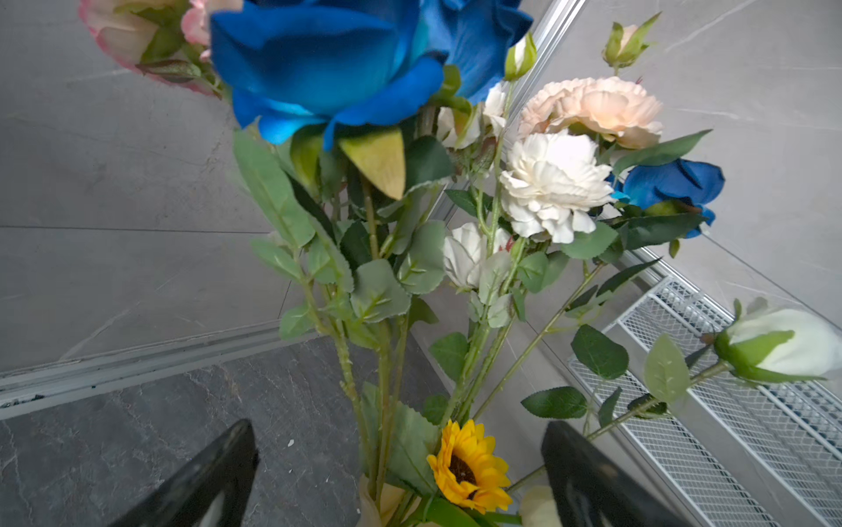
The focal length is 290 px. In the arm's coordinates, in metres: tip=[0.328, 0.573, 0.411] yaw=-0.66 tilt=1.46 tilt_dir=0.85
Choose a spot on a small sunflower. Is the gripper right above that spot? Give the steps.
Small sunflower: at (469, 469)
Going straight down, the gripper lands: below the image
Gap right in the image ≈ 0.124 m
Gap up in the image ≈ 0.062 m
Image right, in the arm's axes = (cos(yaw), sin(yaw)) = (cos(-0.66), sin(-0.66)) = (0.790, -0.613)
Image up, in the arm's axes = (-sin(yaw), cos(yaw)) = (0.613, 0.790)
Move = gap right × image right + gap up × image up = 0.124 × (0.790, -0.613) + 0.062 × (0.613, 0.790) = (0.136, -0.027) m
New position = tip + move = (0.328, 0.573) + (0.136, -0.027) = (0.464, 0.546) m
Distance to move = √(0.136² + (-0.027)²) = 0.139 m
Lined up (within 0.02 m)? 0.139 ≥ 0.02, so no
